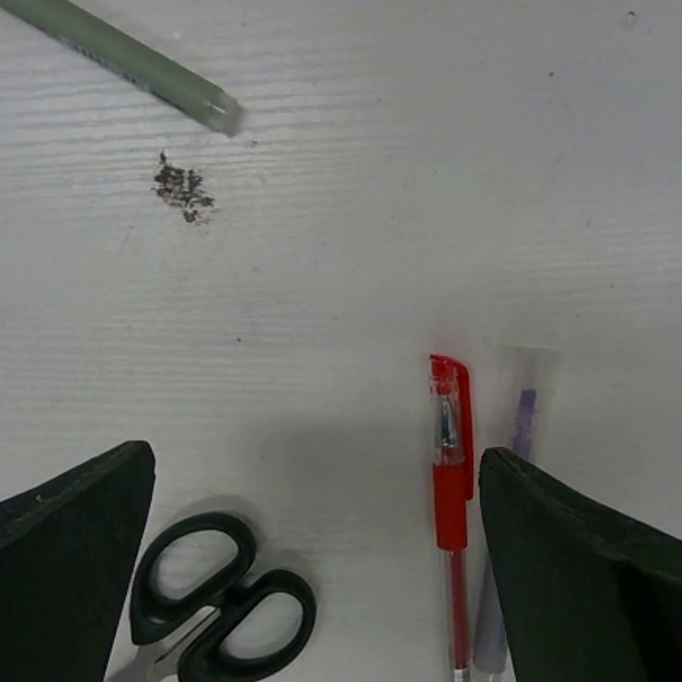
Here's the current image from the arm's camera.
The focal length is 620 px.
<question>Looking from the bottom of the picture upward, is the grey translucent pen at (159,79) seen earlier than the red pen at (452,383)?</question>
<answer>no</answer>
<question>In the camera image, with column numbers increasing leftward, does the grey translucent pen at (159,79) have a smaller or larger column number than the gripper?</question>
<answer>larger</answer>
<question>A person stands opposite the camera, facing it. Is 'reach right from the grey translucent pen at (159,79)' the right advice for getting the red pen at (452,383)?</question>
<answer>no</answer>
